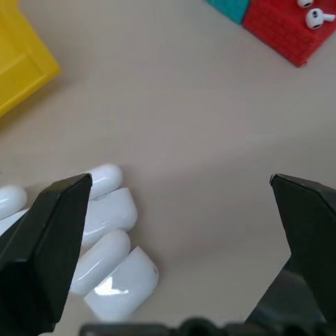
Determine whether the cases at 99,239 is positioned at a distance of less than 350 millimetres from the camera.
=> yes
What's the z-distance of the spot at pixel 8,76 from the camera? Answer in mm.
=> 193 millimetres
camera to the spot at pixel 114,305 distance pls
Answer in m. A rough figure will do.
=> 0.17 metres
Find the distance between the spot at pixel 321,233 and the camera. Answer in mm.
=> 74 millimetres
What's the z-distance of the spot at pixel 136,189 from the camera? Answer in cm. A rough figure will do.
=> 22 centimetres
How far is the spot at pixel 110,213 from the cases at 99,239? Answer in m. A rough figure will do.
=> 0.02 metres
